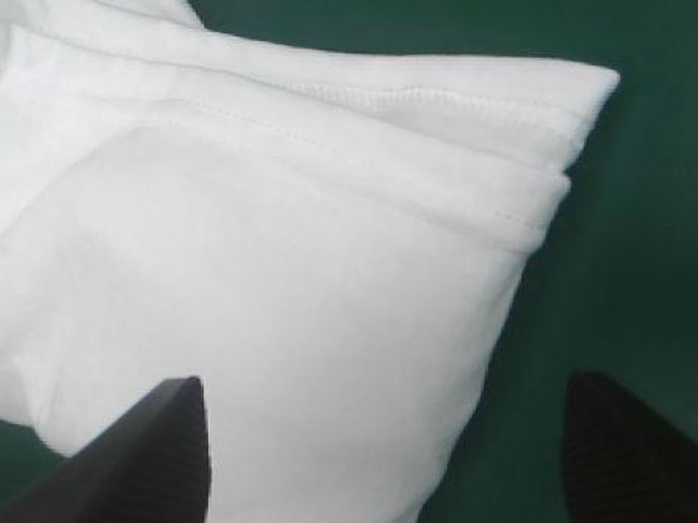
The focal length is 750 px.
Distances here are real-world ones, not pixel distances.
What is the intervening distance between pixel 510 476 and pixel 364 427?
0.040 m

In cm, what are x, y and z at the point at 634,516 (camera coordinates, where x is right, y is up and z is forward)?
(3.5, -3.1, 9.3)

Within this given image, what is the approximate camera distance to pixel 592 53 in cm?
16.9

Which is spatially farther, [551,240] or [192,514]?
[551,240]

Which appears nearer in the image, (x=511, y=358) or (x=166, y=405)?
(x=166, y=405)

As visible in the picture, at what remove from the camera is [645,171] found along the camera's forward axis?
0.167 meters

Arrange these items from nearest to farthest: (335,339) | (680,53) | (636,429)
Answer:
1. (636,429)
2. (680,53)
3. (335,339)

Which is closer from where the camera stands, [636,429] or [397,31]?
[636,429]

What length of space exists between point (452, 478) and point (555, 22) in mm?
122

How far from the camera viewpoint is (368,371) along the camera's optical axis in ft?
0.640

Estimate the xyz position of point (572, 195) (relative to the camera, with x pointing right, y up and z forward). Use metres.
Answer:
(0.053, 0.016, 0.178)

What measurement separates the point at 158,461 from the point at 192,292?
11.4cm

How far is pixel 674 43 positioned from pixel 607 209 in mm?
39

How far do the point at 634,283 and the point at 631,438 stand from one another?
0.084 meters

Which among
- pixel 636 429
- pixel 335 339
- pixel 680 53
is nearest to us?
pixel 636 429

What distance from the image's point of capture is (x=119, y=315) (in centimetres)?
22.3

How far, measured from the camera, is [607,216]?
0.173m

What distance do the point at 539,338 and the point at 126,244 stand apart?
0.390 feet

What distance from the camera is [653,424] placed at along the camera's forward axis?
0.099 metres

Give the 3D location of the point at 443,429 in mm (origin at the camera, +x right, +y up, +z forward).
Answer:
(24, -43, 195)

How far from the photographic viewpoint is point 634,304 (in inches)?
6.78

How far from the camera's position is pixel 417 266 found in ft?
0.621

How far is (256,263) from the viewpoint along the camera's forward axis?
0.677 ft
